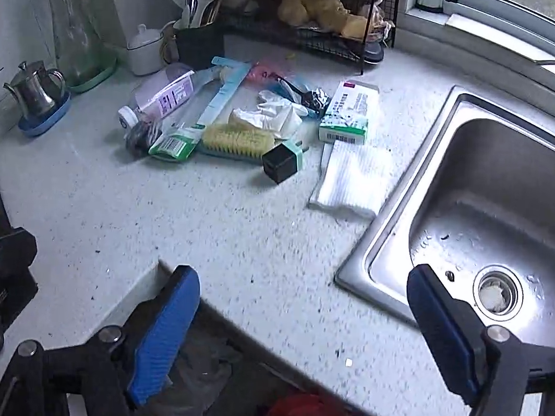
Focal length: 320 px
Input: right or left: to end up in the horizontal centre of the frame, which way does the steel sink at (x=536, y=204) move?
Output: left
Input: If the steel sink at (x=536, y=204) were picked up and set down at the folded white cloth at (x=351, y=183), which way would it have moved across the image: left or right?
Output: left
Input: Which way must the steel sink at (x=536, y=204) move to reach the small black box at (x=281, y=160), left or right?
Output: left
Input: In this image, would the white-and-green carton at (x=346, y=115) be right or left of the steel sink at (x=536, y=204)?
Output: left
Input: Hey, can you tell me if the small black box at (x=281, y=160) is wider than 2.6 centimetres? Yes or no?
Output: yes
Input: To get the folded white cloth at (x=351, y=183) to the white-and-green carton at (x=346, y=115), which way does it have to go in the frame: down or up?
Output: up
